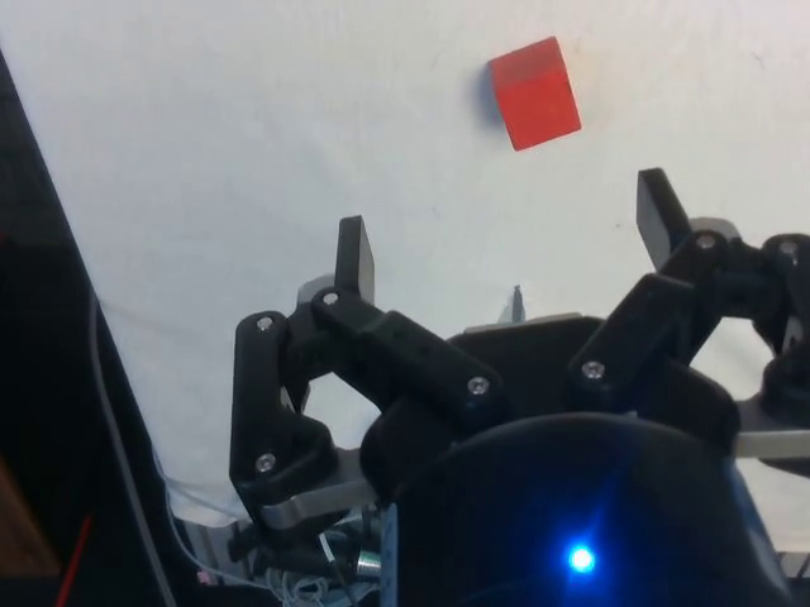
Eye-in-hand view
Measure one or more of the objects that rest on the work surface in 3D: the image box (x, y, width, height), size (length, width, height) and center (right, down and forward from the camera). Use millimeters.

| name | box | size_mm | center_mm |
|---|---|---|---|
| red cube | [490, 37, 91, 113] | [50, 48, 54] | [90, -149, 542] |

